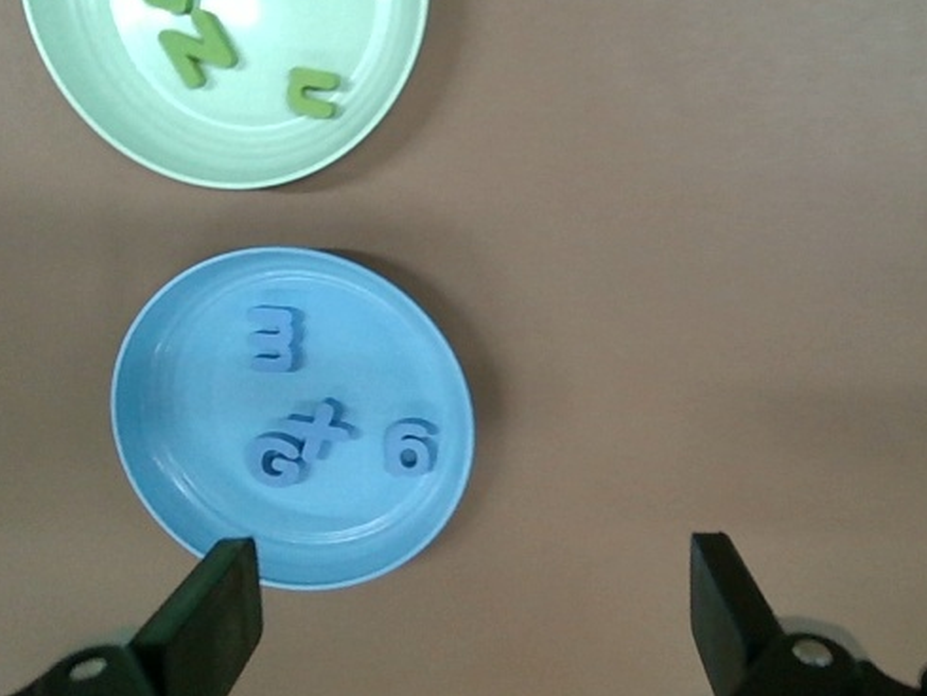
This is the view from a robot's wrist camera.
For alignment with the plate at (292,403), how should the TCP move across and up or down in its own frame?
Left by 0.118 m and down by 0.039 m
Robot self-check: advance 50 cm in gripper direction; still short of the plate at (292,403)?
No
